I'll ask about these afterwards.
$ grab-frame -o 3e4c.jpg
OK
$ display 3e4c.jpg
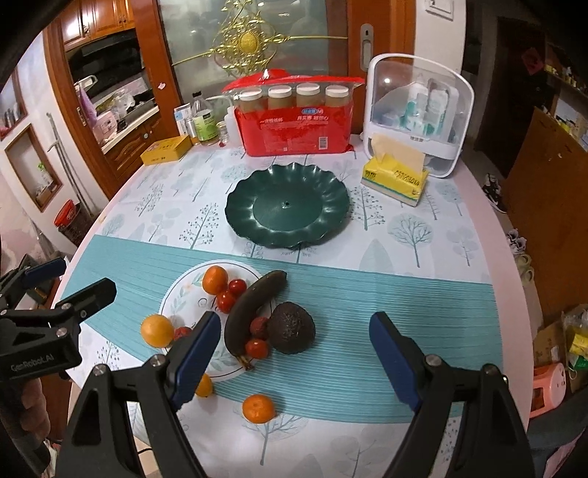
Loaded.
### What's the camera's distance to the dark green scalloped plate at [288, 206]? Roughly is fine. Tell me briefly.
Roughly 43cm from the viewpoint.

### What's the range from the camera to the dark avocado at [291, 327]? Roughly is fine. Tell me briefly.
I'd estimate 25cm.

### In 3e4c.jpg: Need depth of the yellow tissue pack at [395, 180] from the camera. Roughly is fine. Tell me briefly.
I'd estimate 41cm.

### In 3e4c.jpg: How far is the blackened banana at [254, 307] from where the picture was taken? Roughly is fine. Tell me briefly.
I'd say 30cm.

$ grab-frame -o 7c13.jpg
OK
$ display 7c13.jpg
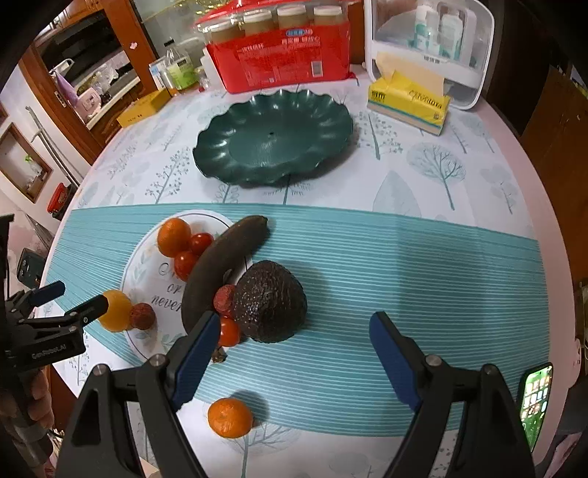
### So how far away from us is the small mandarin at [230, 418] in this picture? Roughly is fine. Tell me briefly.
Around 14cm.

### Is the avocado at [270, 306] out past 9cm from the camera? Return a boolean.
True

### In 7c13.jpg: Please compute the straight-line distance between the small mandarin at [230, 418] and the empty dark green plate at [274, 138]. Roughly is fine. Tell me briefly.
Roughly 34cm in a straight line.

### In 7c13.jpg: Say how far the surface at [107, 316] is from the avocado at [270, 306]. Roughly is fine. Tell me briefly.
20cm or so.

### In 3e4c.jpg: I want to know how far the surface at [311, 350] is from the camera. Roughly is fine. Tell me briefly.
Looks like 28cm.

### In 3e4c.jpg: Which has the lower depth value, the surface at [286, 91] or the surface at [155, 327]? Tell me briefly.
The surface at [155, 327] sits closer.

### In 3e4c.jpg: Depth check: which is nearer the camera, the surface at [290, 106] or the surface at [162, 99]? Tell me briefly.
The surface at [290, 106] is closest.

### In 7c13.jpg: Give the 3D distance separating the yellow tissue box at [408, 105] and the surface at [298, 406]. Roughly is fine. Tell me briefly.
It's about 42cm.

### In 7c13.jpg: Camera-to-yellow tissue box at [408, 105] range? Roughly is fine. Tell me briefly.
About 26cm from the camera.

